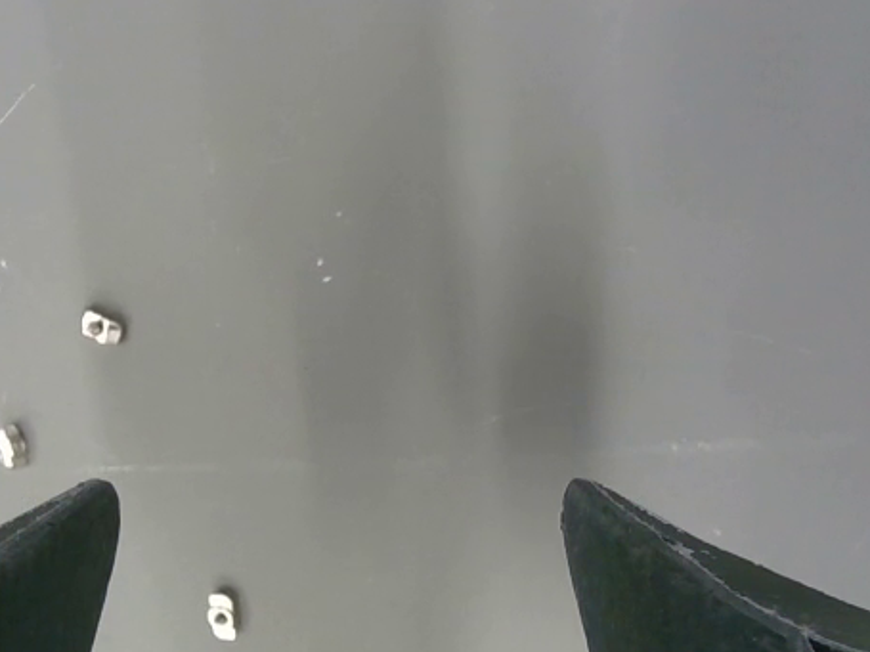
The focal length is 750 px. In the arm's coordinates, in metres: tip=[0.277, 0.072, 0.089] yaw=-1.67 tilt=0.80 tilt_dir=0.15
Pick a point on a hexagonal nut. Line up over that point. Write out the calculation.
Hexagonal nut: pixel (10, 442)
Going straight down, the gripper lands at: (405, 438)
Error right in the image: about -0.138 m
Error up in the image: about -0.009 m
Image right, in the arm's axes = (cos(yaw), sin(yaw)) = (cos(-1.67), sin(-1.67)) = (-0.099, -0.995)
Image up, in the arm's axes = (-sin(yaw), cos(yaw)) = (0.995, -0.099)
Move = error right * image right + error up * image up = -0.138 * (-0.099, -0.995) + (-0.009) * (0.995, -0.099) = (0.005, 0.138) m
New position = tip + move = (0.277, 0.072) + (0.005, 0.138) = (0.282, 0.210) m
Distance to move = sqrt(0.005^2 + 0.138^2) = 0.138 m
Lined up before moving (within 0.02 m)? 0.138 >= 0.02, so no
